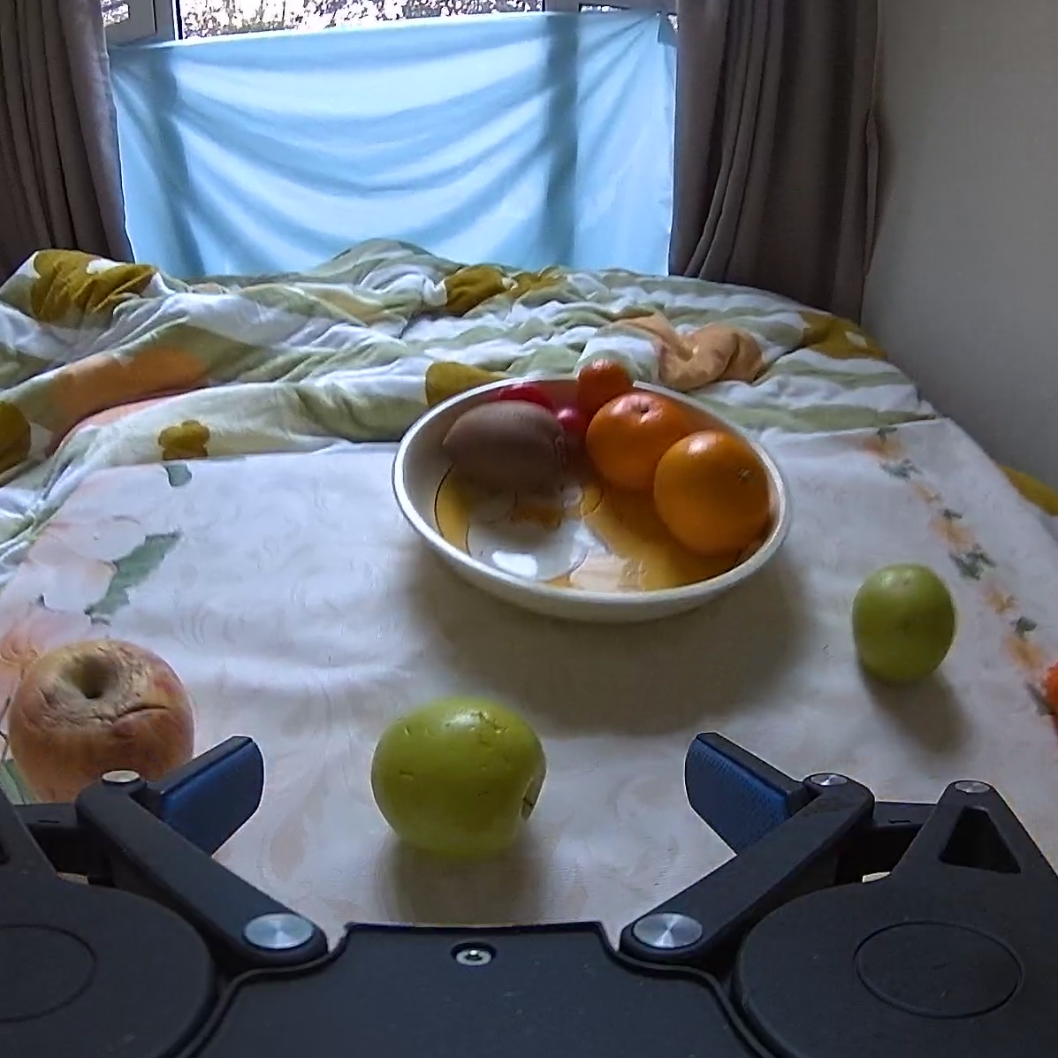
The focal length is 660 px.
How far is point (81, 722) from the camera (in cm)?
18.1
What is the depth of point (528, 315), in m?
1.006
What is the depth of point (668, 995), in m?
0.052
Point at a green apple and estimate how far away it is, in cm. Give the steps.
Position in the image: (459, 775)
Edges: (370, 772), (541, 783)
Span in the image = sqrt((541 - 370)**2 + (783 - 772)**2) = 171 px
True span ~ 5.2 cm
Distance from the camera = focal length * true span / span in the image = 660 * 5.2 / 171 = 20.1 cm
